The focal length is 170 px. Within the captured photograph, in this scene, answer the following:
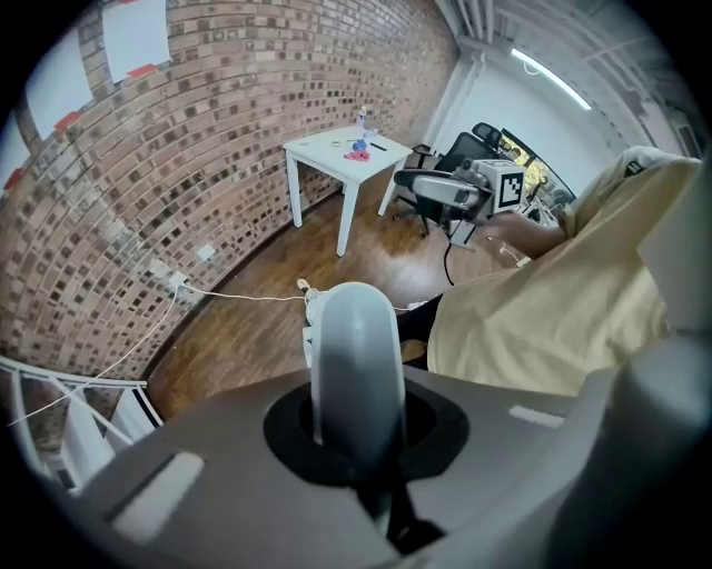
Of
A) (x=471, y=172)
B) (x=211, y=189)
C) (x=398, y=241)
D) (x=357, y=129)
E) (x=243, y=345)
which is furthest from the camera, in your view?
(x=398, y=241)

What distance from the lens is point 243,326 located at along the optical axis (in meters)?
1.01

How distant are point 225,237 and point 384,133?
2061 mm

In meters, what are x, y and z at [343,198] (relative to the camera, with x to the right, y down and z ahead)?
(-0.183, -0.906, 1.767)

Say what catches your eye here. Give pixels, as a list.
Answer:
- handle (357,366)

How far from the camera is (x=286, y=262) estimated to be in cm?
129.6

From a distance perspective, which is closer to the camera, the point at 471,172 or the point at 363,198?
the point at 471,172

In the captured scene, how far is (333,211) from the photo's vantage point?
64.83 inches

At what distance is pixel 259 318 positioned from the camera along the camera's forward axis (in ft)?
3.49

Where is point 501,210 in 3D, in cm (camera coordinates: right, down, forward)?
(21.4, -10.4, 20.0)

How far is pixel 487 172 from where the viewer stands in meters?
0.19

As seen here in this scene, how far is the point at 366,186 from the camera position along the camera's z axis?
1961 mm

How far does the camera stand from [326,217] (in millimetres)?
1592

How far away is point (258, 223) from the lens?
1094 millimetres

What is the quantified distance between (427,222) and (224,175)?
1.80 m

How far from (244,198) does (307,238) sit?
2.124ft

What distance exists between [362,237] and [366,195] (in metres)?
0.68

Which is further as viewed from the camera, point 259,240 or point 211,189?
point 259,240
